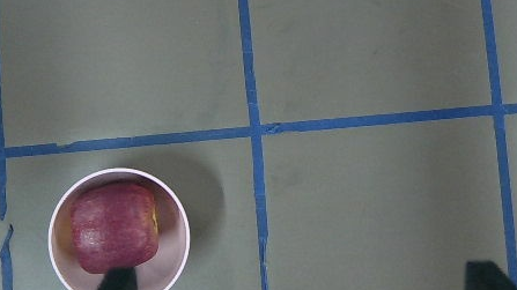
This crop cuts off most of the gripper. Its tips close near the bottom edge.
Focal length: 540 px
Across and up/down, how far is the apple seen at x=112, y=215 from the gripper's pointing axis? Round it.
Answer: left 0.14 m and down 0.08 m
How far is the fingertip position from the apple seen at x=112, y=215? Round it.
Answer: 0.33 m
